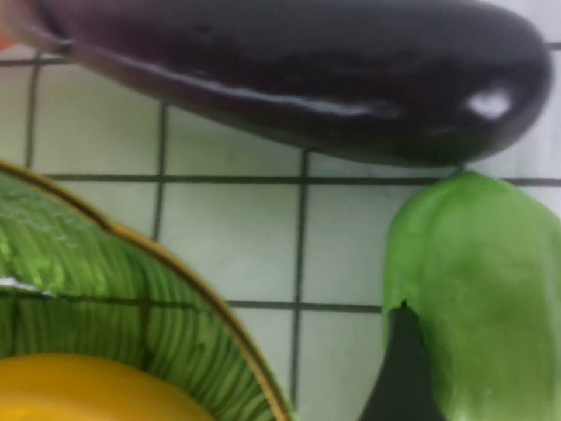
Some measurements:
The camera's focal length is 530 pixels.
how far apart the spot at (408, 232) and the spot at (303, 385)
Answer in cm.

Around 7.1 cm, point to point.

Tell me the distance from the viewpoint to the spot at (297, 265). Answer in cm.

About 17.4 cm.

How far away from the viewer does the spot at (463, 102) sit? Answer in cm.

It's roughly 11.9 cm from the lens.

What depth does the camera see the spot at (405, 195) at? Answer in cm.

Depth: 16.6 cm.

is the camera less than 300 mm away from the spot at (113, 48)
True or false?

True.

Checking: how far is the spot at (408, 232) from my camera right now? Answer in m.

That's 0.128 m.

